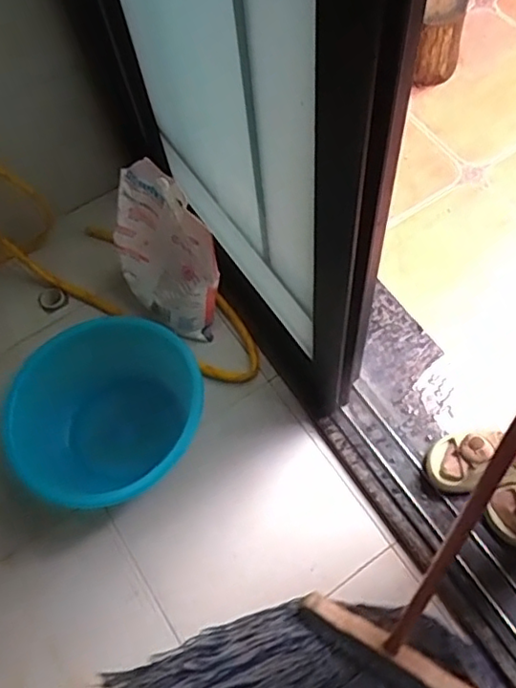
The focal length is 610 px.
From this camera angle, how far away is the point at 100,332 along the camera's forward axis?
46.96 inches

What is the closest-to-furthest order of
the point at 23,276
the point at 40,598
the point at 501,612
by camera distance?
the point at 501,612, the point at 40,598, the point at 23,276

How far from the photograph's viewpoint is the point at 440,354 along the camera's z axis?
1252mm

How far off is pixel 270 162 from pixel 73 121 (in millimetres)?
679

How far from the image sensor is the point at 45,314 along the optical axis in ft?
4.56

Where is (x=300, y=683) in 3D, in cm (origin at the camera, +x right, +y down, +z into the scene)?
(7.1, 55.8, 101.8)

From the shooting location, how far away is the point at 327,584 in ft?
3.59

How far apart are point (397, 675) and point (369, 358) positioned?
570mm

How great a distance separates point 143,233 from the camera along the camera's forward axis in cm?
125.4

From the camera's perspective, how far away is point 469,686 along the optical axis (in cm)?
97.7

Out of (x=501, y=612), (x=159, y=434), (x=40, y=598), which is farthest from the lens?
(x=159, y=434)

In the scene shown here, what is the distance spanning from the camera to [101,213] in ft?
4.96

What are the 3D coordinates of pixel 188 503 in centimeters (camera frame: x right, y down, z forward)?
(-13.0, 30.2, 118.2)

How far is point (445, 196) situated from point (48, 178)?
36.83 inches

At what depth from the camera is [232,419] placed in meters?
1.23

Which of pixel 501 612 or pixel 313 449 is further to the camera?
pixel 313 449

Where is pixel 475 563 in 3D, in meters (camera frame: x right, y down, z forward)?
(0.388, 0.390, 1.078)

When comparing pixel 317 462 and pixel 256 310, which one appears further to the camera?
pixel 256 310

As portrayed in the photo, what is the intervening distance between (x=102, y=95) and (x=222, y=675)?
1.20m

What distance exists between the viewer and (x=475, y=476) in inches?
41.99

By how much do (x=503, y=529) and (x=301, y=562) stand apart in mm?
367

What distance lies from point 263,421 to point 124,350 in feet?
1.02

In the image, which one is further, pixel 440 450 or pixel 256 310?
pixel 256 310
